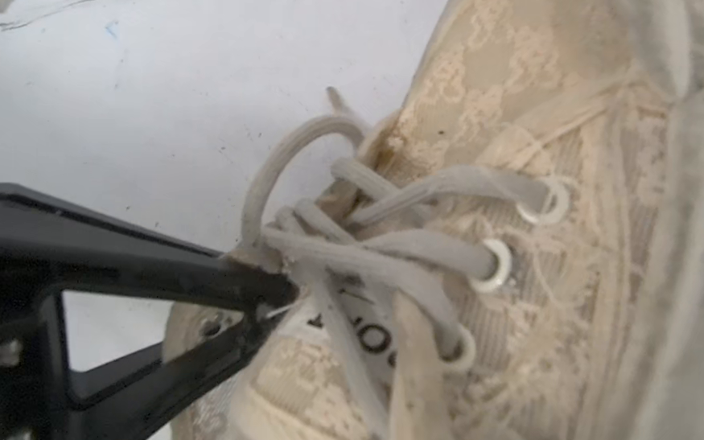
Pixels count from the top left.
the surface at (364,321)-to-surface at (135,235) depth gap: 1 in
farther target (the surface at (145,150), the surface at (575,120)): the surface at (145,150)
distance from camera to the surface at (80,87): 14 in
